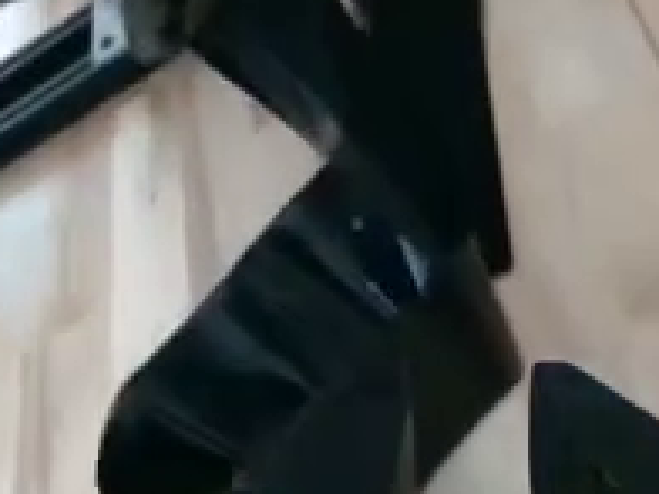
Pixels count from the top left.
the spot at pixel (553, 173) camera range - 40.8 cm
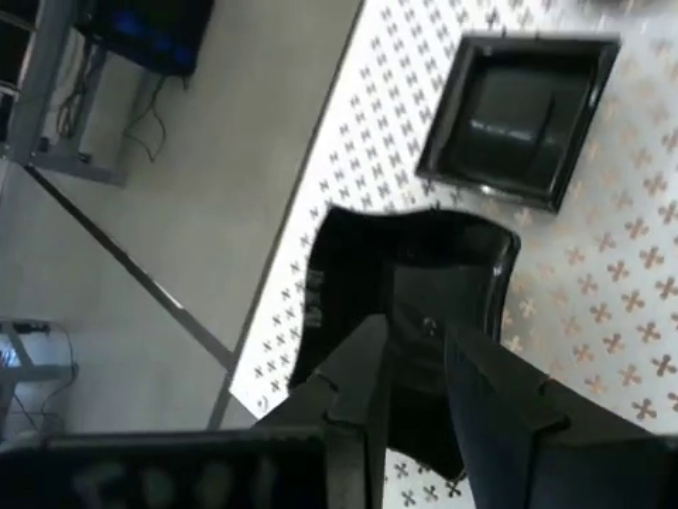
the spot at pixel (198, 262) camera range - 212.1 cm
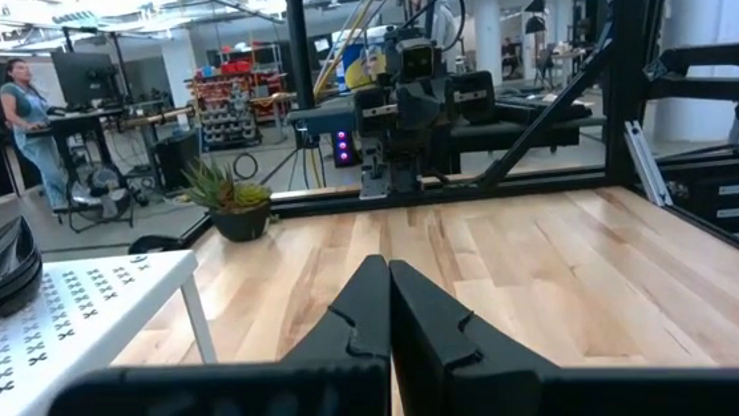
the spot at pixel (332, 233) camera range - 70.3 cm
